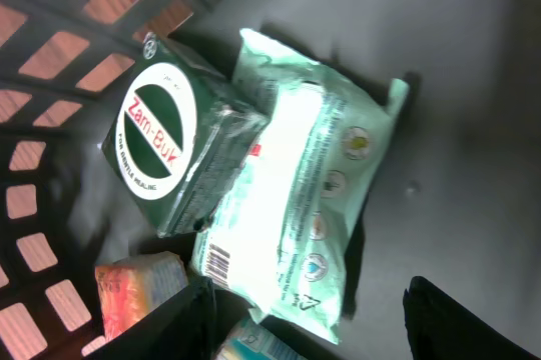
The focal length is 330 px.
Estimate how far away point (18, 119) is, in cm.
14.2
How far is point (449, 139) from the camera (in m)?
0.14
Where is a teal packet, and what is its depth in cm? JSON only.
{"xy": [301, 253], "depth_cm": 13.6}
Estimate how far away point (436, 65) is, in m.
0.14
